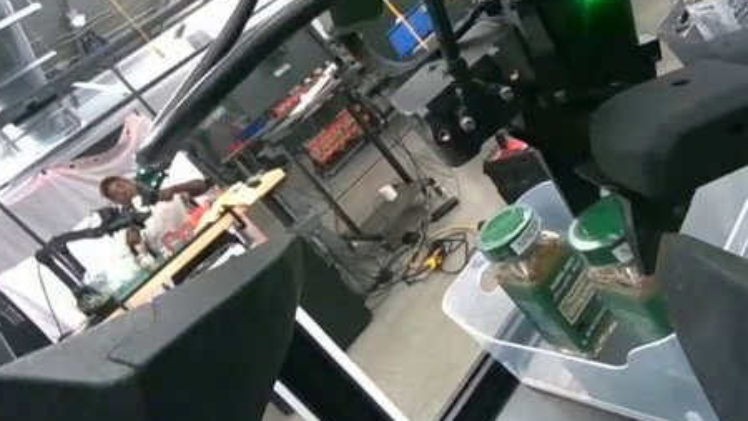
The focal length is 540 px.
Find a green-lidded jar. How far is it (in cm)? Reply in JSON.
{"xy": [537, 267], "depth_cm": 34.0}
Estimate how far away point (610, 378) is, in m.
0.283
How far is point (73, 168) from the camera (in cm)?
367.8
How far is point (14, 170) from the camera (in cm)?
370.5
